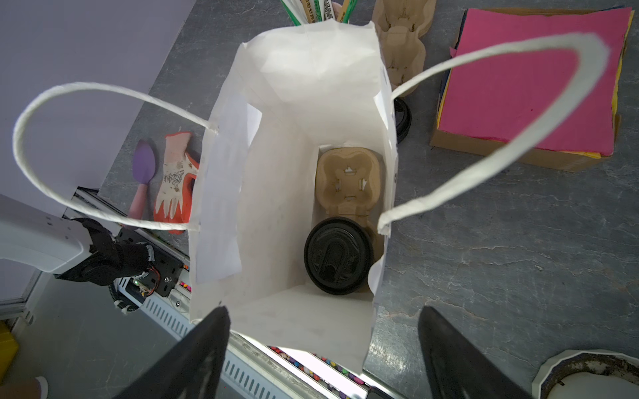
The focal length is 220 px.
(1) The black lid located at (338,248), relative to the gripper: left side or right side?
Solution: right
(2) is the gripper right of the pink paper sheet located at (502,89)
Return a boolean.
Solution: False
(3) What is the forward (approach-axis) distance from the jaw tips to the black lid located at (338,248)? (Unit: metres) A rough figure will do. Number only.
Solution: 0.16
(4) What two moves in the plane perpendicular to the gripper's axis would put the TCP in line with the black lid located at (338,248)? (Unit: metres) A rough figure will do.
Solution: 0.02 to the right, then 0.09 down
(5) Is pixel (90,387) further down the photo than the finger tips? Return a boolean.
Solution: True
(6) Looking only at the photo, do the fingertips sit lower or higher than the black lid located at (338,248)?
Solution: Lower
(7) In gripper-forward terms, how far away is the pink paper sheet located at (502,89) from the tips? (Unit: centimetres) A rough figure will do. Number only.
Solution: 31
